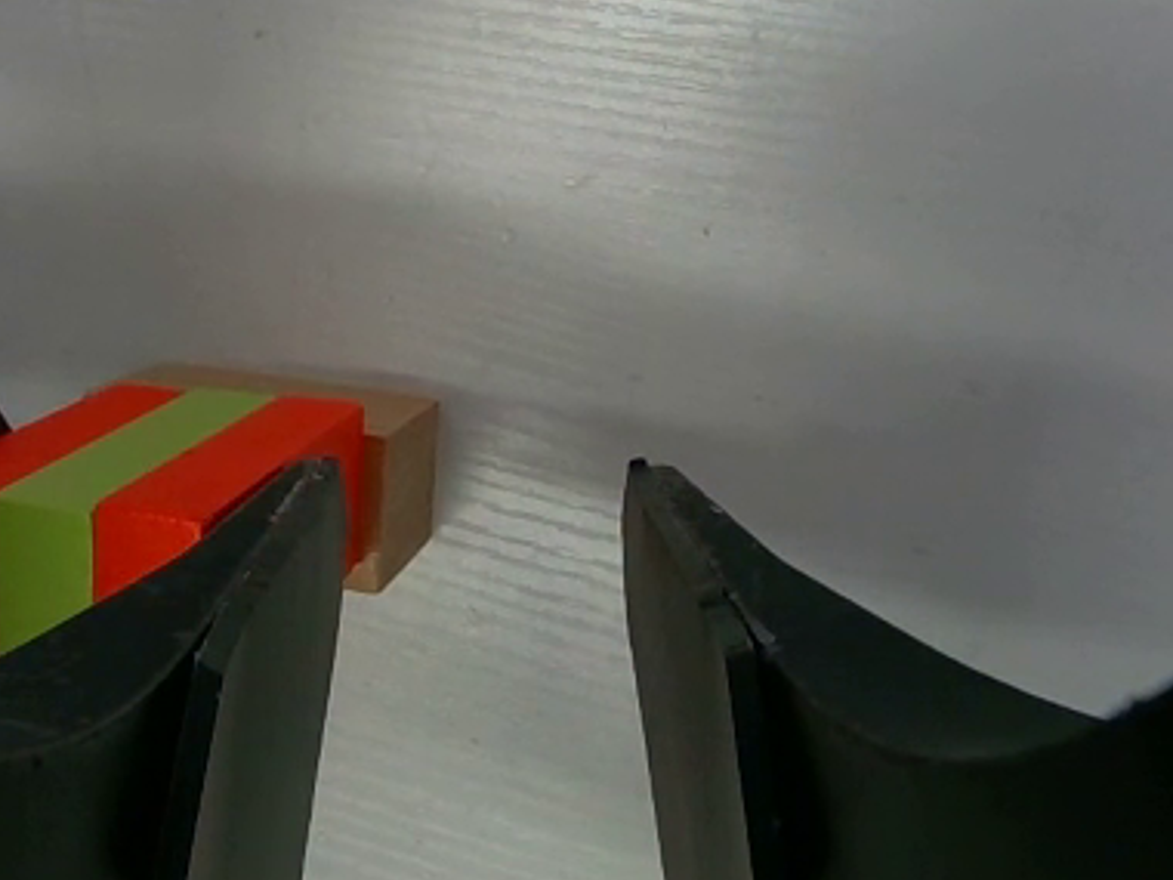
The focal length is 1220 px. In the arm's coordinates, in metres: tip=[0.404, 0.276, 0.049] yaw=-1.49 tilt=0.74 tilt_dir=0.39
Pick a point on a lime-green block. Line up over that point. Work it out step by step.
Lime-green block: pixel (38, 517)
Going straight down, the gripper lands at: (555, 410)
Offset right in the picture ≈ -0.041 m
Offset up in the picture ≈ 0.002 m
Picture right, in the arm's axes = (cos(yaw), sin(yaw)) = (cos(-1.49), sin(-1.49)) = (0.081, -0.997)
Picture up, in the arm's axes = (-sin(yaw), cos(yaw)) = (0.997, 0.081)
Move = offset right × picture right + offset up × picture up = -0.041 × (0.081, -0.997) + 0.002 × (0.997, 0.081) = (-0.001, 0.041) m
New position = tip + move = (0.404, 0.276) + (-0.001, 0.041) = (0.403, 0.317) m
Length of the move = √((-0.001)² + 0.041²) = 0.041 m
Lined up already (within 0.02 m)? 0.041 ≥ 0.02, so no
